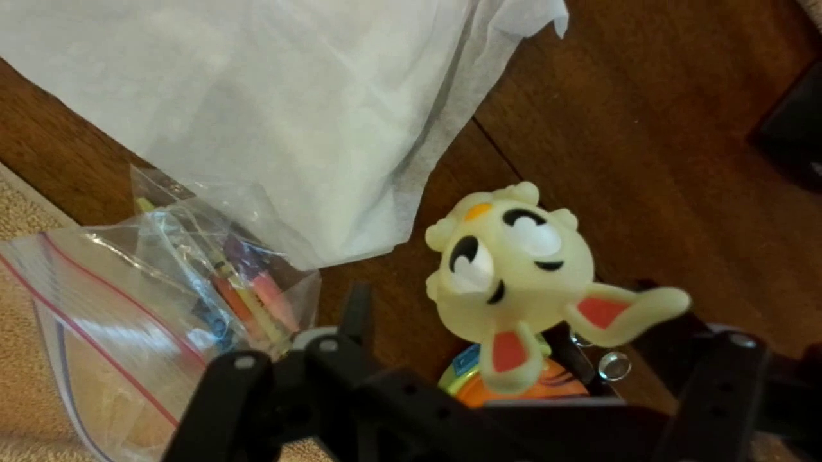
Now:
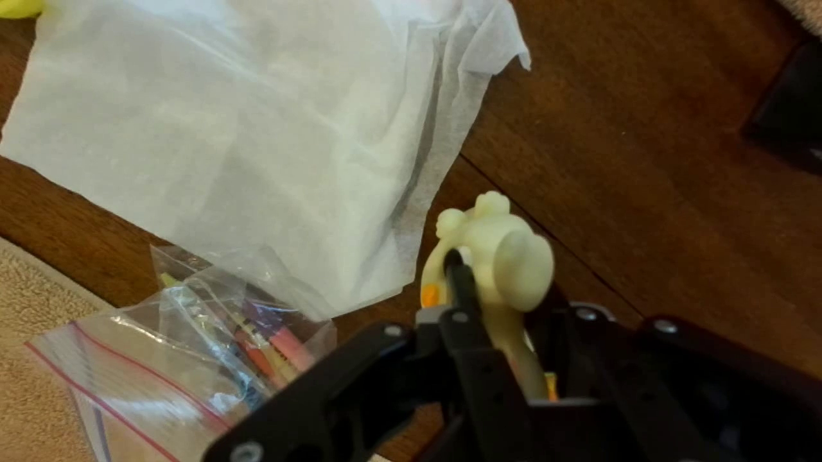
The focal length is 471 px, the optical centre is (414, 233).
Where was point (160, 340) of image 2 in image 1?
[138, 265]
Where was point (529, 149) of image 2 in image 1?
[542, 123]
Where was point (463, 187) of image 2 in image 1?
[471, 153]
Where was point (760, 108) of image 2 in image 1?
[768, 117]
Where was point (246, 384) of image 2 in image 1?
[227, 323]
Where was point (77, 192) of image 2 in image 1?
[53, 94]
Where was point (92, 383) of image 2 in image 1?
[59, 298]
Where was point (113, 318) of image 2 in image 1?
[88, 235]
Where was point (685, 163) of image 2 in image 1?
[689, 161]
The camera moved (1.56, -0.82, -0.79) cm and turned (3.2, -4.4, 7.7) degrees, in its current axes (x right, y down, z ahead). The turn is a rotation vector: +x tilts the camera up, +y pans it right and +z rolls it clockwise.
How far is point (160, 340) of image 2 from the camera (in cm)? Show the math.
In image 1: (138, 265)
Lens distortion: small
Corrected for the turn = (138, 265) rotated by (-3.2, 4.4, -7.7) degrees = (191, 323)
Parallax in x = 191 - 160 = 31 px
Pixels from centre = 191 - 414 = -223 px
Depth = (focal length × move right - pixels from centre × move ahead) / parallax = (471 × 1.56 - (-223) × (-0.79)) / 31 = (734.76 - 176.17) / 31 = 558.59 / 31 = 18.0 cm
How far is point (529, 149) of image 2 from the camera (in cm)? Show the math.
In image 1: (542, 123)
Lens distortion: small
Corrected for the turn = (542, 123) rotated by (-3.2, 4.4, -7.7) degrees = (565, 129)
Parallax in x = 565 - 529 = 36 px
Pixels from centre = 565 - 414 = 151 px
Depth = (focal length × move right - pixels from centre × move ahead) / parallax = (471 × 1.56 - 151 × (-0.79)) / 36 = (734.76 - (-119.29)) / 36 = 854.05 / 36 = 23.7 cm
